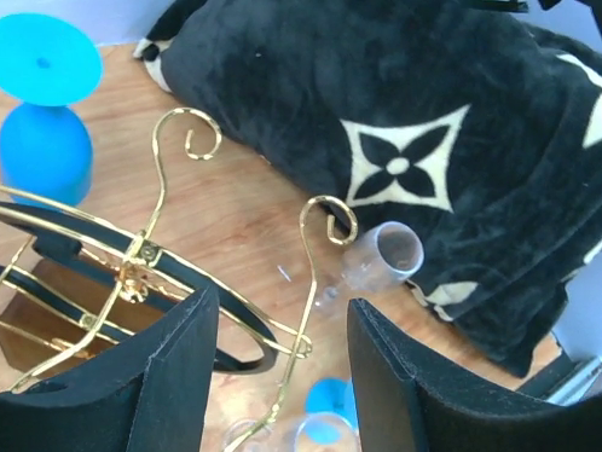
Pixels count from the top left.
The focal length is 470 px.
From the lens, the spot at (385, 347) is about 99mm away.
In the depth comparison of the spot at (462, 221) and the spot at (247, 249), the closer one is the spot at (462, 221).
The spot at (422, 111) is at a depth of 506mm.
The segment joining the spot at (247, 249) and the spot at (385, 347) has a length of 537mm.
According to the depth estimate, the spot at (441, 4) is 505mm from the camera.
